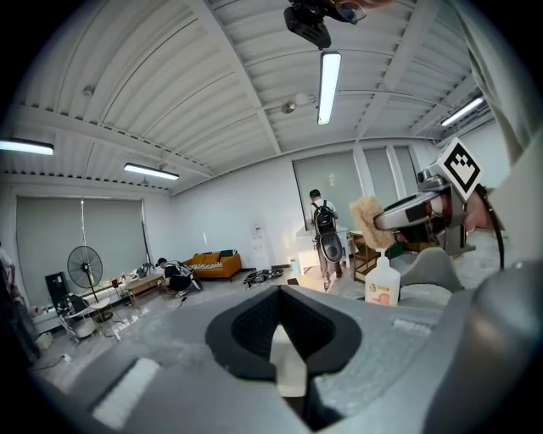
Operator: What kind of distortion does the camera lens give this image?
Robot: Wide-angle fisheye distortion
Operator: Can you tell how far the spot at pixel (338, 110) is from the camera?
Robot: 5.4 feet
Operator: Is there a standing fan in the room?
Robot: Yes, there is a standing fan on the left side of the room.
Operator: Tell which is farther away: the white soap bottle located at (383, 284) or the spot at pixel (217, 137).
Robot: the spot at pixel (217, 137)
Operator: Quick one: depth of the scrubber located at (370, 221)?
Robot: 0.6 feet
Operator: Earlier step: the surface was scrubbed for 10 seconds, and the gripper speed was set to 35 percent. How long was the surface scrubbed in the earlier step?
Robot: The surface was scrubbed for 10 seconds.
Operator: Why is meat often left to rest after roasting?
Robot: To keep its juices in
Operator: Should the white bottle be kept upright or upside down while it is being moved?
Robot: Upright
Operator: camera to the spot at pixel (233, 246) distance pls
Robot: 10.6 feet
